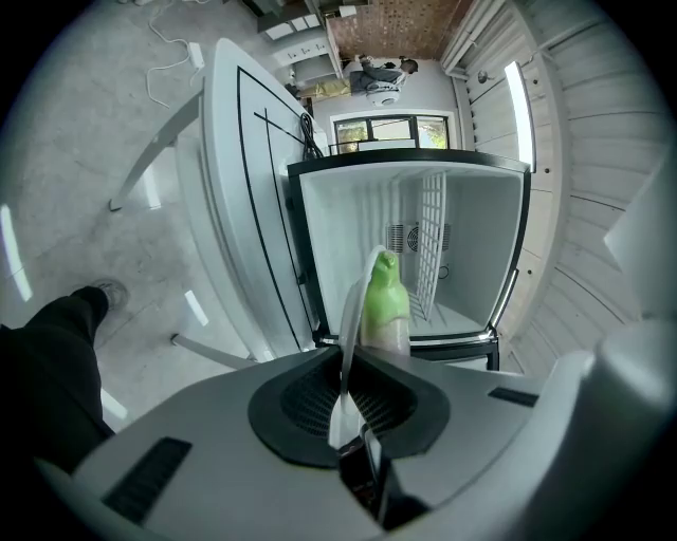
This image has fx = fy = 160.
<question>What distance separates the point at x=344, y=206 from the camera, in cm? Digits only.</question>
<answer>45.9</answer>
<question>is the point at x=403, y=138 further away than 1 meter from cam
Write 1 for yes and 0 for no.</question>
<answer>1</answer>
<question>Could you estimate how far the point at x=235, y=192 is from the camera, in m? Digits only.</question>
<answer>0.181</answer>
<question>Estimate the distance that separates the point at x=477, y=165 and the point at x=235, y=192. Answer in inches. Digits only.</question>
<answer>15.1</answer>
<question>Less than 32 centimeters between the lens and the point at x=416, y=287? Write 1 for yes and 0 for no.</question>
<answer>0</answer>
